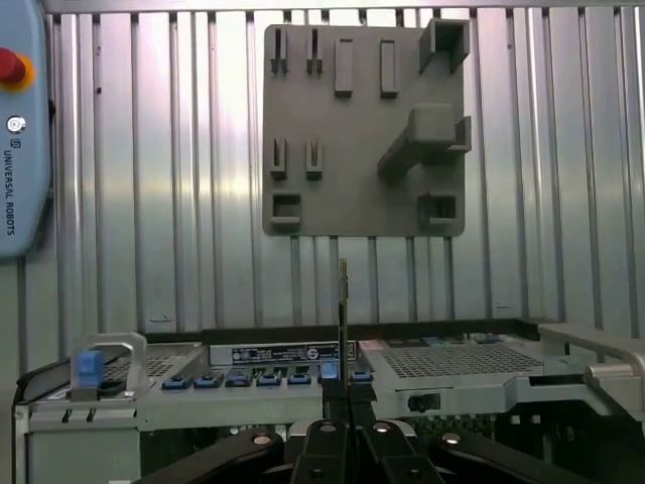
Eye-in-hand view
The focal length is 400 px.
<question>How far away from the viewer does the tray seen at column 358, row 151 sit?</question>
<answer>409 mm</answer>
<question>What is the direct line distance between the tray seen at column 358, row 151 and the surface at column 381, row 177?</question>
<answer>36 mm</answer>
<question>depth from camera for the surface at column 399, row 462</question>
<answer>96 mm</answer>
<question>camera to the surface at column 381, row 177 distance pls</question>
<answer>409 mm</answer>
<question>How far away does the surface at column 261, row 316 sit from the point where this was shot?</question>
<answer>408 mm</answer>
<question>From where the camera is, is the surface at column 624, row 157 the more distant one compared to the surface at column 326, row 436?</question>
<answer>Yes</answer>
<question>How far is the surface at column 326, row 436 located from the surface at column 261, row 316?</question>
<answer>301 mm</answer>
